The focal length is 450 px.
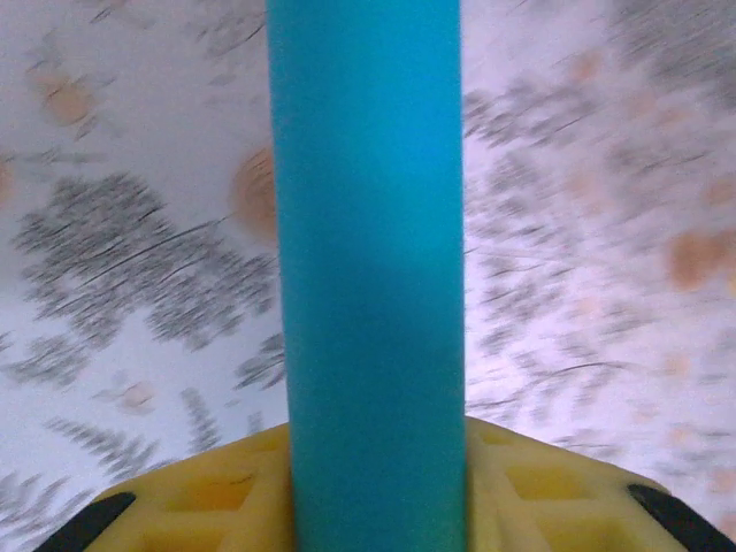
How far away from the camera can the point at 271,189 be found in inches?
6.99

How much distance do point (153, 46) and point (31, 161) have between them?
0.188 feet

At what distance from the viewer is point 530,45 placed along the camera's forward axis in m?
0.226

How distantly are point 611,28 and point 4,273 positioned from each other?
30.7 cm

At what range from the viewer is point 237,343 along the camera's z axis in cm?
17.5

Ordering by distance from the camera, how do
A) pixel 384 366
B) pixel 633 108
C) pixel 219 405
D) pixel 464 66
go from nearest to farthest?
pixel 384 366 → pixel 219 405 → pixel 464 66 → pixel 633 108

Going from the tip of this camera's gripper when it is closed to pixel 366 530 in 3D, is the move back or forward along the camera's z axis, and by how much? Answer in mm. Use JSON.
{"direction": "back", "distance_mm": 31}

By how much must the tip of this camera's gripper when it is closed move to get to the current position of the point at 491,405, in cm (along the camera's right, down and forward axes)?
(5.9, 3.1, 13.3)

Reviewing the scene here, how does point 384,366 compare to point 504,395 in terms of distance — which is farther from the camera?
point 504,395

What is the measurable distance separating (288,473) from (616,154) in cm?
26.0

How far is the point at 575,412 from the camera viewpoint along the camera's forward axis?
0.824ft

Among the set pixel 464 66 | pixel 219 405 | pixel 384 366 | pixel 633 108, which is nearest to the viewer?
pixel 384 366

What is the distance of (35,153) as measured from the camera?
5.76 inches

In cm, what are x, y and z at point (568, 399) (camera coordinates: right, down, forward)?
(11.0, 6.9, 24.9)

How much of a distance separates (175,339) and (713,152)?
33.9 centimetres

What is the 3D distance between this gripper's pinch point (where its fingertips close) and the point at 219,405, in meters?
0.102

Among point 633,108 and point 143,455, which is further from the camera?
point 633,108

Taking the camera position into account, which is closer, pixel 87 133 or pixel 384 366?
pixel 384 366

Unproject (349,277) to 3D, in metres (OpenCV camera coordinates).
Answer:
(-0.003, 0.000, 0.060)

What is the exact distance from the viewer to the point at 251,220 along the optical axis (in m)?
0.175

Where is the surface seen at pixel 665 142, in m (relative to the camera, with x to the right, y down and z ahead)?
(0.179, -0.082, 0.271)

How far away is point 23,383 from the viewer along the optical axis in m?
0.148

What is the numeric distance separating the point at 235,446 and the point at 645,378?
0.277 metres

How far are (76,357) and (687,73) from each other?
14.09 inches

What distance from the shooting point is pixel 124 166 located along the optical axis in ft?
0.514

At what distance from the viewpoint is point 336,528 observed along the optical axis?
6.4 cm

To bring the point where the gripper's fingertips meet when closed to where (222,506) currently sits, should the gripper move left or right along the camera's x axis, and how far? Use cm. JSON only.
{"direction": "left", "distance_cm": 2.6}
